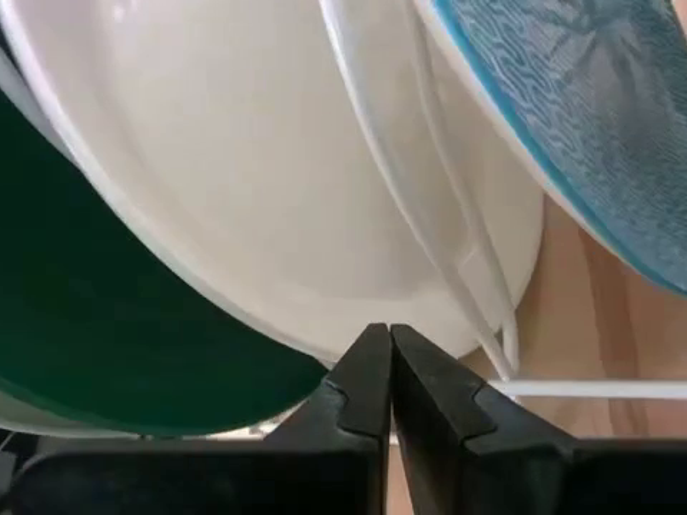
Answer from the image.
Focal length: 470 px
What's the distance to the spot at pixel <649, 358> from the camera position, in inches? 6.7
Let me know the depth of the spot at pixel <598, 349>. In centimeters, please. 18.1
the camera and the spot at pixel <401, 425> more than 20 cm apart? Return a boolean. false
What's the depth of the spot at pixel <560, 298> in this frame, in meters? 0.199
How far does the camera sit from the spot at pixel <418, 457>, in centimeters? 7.8
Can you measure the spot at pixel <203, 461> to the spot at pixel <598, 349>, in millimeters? 186
